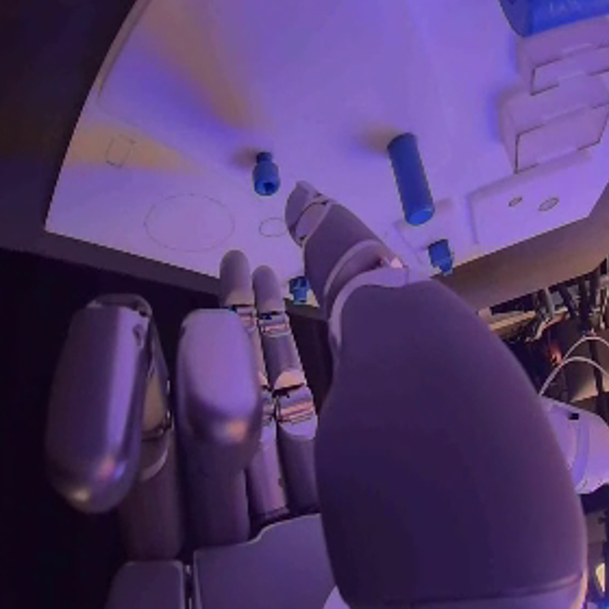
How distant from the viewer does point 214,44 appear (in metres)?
0.098

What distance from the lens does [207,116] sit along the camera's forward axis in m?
0.126

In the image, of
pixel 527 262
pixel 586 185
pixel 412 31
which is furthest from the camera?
pixel 527 262

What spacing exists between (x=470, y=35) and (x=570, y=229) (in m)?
0.347

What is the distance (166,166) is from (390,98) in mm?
123

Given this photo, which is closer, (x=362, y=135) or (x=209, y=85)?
(x=209, y=85)

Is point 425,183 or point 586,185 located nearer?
point 425,183

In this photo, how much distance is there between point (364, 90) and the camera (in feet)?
0.414

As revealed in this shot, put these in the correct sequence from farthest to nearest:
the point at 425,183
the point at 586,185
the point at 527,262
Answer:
the point at 527,262 > the point at 586,185 > the point at 425,183

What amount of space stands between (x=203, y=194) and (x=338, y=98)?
9.6 centimetres

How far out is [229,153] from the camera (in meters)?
0.148

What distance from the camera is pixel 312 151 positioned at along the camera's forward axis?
158 mm

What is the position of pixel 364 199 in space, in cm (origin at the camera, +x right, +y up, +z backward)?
(4.2, 6.1, -20.3)

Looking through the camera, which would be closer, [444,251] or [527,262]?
[444,251]

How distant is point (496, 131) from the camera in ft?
0.494

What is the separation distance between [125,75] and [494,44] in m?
0.162

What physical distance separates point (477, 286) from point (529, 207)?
0.866ft

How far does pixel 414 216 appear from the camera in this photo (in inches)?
5.31

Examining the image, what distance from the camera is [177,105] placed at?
4.59 inches

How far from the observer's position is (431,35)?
0.101 meters

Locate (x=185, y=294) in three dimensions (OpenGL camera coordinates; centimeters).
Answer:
(-12.8, 1.0, -30.5)

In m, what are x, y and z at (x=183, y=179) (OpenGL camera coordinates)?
(-0.073, 0.060, -0.165)

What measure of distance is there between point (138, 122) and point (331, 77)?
0.295ft
